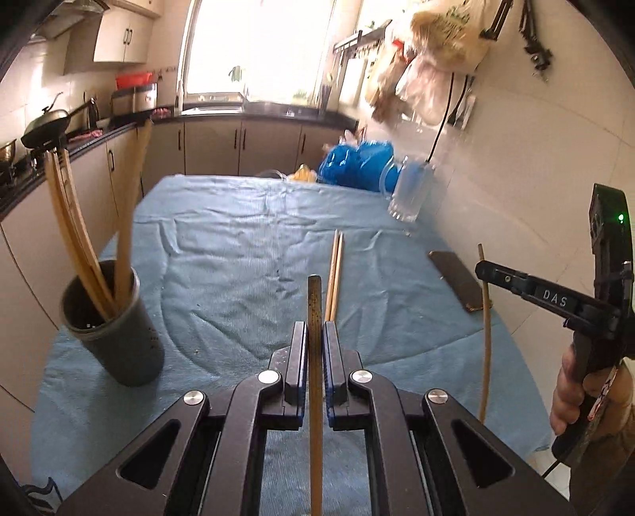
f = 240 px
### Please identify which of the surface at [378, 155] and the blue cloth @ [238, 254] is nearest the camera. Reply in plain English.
The blue cloth @ [238, 254] is nearer.

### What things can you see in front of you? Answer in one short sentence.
I can see wooden sticks, a dark grey cup, a clear mug, a dark phone, a blue plastic bag and a blue cloth on a table, with kitchen cabinets behind.

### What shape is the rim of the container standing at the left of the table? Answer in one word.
Round

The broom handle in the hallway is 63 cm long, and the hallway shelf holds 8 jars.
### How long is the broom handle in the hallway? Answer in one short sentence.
The broom handle in the hallway is 63 cm long.

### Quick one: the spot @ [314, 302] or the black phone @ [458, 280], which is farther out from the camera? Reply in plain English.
Probably the black phone.

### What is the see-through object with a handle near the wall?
A clear mug

